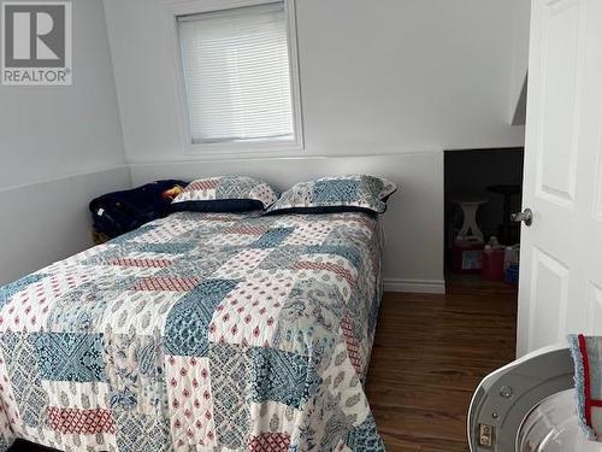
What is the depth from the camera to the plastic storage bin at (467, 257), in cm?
334.8
